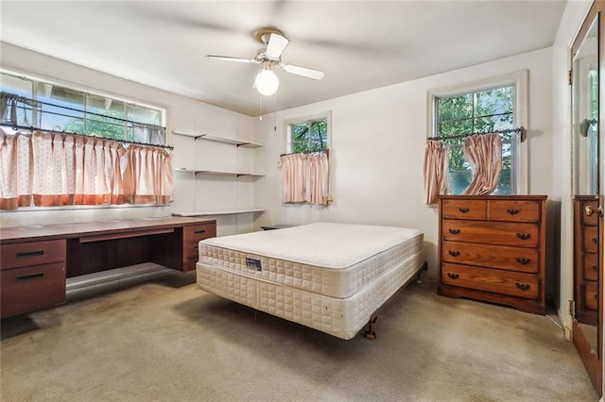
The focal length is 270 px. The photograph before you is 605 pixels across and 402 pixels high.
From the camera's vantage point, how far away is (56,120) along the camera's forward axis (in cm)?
293

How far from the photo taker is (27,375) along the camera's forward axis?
157 cm

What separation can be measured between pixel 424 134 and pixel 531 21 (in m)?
1.39

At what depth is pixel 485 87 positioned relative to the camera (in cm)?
316

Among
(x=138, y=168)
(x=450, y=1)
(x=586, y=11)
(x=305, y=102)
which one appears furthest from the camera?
(x=305, y=102)

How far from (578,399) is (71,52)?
4.81 m

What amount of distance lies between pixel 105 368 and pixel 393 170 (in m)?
3.53

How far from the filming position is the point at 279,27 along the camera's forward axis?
2.41m

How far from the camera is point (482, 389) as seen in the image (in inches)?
57.5

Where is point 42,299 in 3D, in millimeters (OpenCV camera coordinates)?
(-2035, 772, 2104)

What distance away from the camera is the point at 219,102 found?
437 cm

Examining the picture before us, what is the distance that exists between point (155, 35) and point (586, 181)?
11.8 feet

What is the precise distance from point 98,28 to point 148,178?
5.59 feet

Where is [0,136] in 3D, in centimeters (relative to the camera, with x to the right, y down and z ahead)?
(-280, -60, 249)

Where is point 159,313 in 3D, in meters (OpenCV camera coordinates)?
(-1.28, 1.01, 2.41)

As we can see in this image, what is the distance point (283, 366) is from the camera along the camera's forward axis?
5.44 ft

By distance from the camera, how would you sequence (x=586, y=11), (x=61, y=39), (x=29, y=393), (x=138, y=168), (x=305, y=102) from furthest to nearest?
(x=305, y=102) > (x=138, y=168) > (x=61, y=39) > (x=586, y=11) > (x=29, y=393)

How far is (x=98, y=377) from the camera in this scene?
155 cm

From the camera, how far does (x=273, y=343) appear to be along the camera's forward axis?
193cm

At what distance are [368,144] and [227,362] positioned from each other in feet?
10.6

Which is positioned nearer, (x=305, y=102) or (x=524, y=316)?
(x=524, y=316)

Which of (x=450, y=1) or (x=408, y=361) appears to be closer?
(x=408, y=361)

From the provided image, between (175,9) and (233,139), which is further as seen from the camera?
(233,139)
